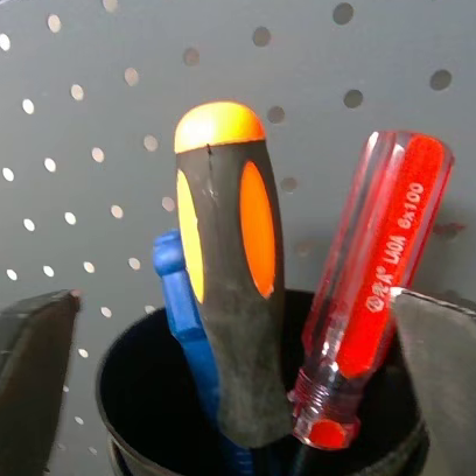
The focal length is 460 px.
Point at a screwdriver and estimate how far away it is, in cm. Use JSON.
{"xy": [403, 170], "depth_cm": 10.9}
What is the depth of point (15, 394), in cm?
7.0
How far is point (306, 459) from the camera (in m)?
0.13
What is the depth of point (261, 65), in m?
0.15
